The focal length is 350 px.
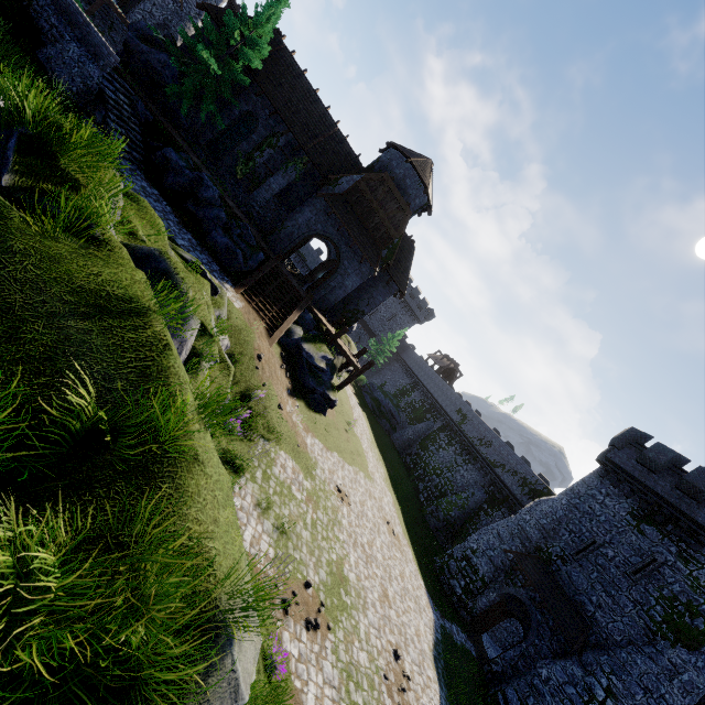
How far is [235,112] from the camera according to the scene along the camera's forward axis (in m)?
23.3

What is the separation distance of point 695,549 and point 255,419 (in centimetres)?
2329

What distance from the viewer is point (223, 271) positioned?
58.5 ft

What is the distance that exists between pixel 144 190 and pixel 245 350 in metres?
8.25

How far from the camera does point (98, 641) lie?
2.69 m

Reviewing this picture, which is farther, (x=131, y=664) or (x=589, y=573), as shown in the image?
(x=589, y=573)

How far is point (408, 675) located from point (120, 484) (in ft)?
45.5

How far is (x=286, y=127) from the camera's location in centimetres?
2378

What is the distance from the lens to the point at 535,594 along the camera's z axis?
69.5 ft

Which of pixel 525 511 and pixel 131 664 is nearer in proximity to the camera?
pixel 131 664

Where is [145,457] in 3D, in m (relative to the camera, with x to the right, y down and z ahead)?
(-2.25, 1.15, 3.84)

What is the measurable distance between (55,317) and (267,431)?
39.3 feet

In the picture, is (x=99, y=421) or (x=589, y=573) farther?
(x=589, y=573)

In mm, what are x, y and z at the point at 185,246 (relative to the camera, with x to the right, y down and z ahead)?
(-7213, -4594, 15234)

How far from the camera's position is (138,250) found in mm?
7906

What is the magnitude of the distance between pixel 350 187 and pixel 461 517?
2875 centimetres

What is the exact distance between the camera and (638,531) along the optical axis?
20453 millimetres

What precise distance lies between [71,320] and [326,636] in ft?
35.1

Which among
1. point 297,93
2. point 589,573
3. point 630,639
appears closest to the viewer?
point 630,639

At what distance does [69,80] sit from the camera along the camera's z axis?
555 inches

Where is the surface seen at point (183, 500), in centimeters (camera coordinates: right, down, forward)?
(-188, 165, 392)

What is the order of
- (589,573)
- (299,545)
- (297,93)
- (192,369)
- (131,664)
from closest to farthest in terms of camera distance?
(131,664), (192,369), (299,545), (589,573), (297,93)

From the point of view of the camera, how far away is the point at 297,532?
12.2 metres
